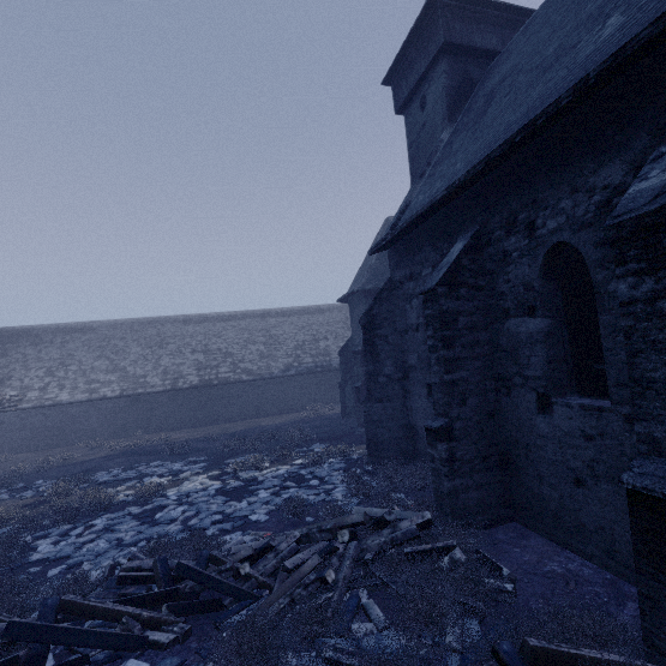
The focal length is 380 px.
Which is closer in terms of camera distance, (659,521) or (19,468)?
(659,521)

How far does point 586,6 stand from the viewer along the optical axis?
741cm

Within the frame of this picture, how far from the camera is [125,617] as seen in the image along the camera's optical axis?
18.9ft

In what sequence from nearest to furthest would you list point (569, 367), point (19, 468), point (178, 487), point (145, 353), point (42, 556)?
point (569, 367) < point (42, 556) < point (178, 487) < point (19, 468) < point (145, 353)

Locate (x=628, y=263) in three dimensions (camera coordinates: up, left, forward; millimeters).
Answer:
(766, -3280, 4170)

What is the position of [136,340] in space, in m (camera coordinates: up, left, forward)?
(-0.64, 15.88, 31.69)

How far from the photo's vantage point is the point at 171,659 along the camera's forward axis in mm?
5148

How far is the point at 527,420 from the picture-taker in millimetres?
7247

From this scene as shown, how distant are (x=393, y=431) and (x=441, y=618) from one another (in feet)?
24.5

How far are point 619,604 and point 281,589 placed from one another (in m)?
4.86

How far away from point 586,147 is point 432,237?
4.54 m

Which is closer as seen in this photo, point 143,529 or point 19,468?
point 143,529

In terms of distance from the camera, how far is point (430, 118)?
47.0 feet

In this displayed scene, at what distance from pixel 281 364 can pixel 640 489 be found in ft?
92.2

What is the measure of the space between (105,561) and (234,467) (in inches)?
242

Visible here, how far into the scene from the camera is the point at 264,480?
41.7 ft

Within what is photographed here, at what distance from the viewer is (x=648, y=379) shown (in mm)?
3985

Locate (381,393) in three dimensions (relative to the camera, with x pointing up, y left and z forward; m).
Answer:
(-2.00, -1.61, 12.59)

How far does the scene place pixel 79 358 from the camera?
29.4 metres

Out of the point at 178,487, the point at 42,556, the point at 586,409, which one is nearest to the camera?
the point at 586,409

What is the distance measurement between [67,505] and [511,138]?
15.3 metres

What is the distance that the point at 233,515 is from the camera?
9.93 metres

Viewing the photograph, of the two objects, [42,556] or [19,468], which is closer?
[42,556]
